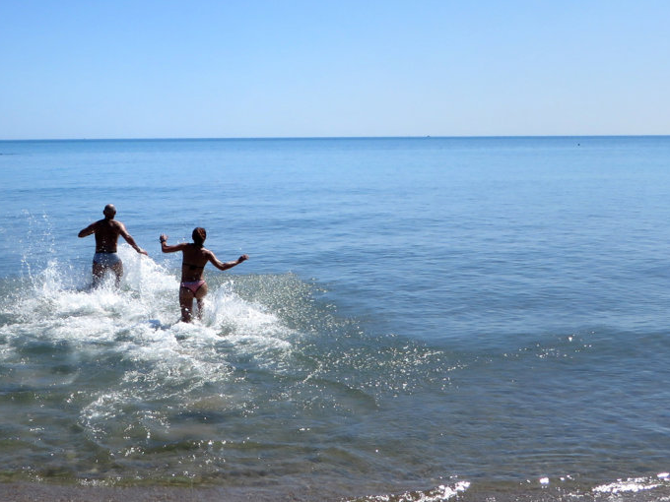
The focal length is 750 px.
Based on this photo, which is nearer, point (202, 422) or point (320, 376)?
point (202, 422)

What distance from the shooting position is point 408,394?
10.1m

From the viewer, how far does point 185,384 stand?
1016 centimetres

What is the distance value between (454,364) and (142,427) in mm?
4870

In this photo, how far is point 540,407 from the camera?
383 inches

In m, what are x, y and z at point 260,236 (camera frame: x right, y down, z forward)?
(-2.59, -0.48, 25.61)

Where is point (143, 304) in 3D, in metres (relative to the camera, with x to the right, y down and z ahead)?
(-3.81, 1.07, 14.62)

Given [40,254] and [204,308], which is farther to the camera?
[40,254]

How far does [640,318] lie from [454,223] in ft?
48.4

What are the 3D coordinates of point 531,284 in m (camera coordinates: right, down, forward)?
(4.26, 0.73, 17.21)

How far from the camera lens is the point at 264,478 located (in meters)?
7.49

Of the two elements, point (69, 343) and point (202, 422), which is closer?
point (202, 422)

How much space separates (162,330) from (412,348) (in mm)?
4250

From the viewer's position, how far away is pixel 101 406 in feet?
30.2

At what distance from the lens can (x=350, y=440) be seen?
853cm

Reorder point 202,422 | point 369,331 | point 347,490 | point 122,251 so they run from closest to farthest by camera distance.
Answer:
point 347,490
point 202,422
point 369,331
point 122,251

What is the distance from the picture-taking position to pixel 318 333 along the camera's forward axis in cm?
1307

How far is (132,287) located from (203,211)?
19.1 meters

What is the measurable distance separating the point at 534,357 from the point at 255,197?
31.8 m

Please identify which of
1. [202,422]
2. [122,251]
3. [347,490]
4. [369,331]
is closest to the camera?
[347,490]

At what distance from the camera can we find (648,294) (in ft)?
53.9

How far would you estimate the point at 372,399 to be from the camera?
990 cm

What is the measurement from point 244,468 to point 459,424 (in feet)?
9.03
